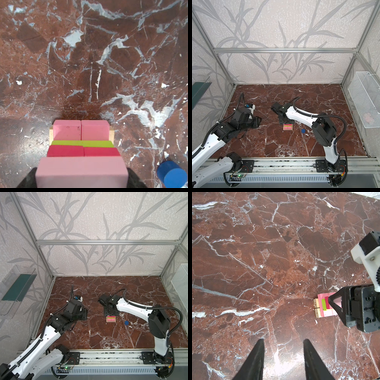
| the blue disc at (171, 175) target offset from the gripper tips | 4.6 in to the right; 2.5 in down; 1.6 in forward. |
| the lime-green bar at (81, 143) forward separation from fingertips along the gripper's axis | 1.2 in. |
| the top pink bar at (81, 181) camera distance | 3.3 in. |
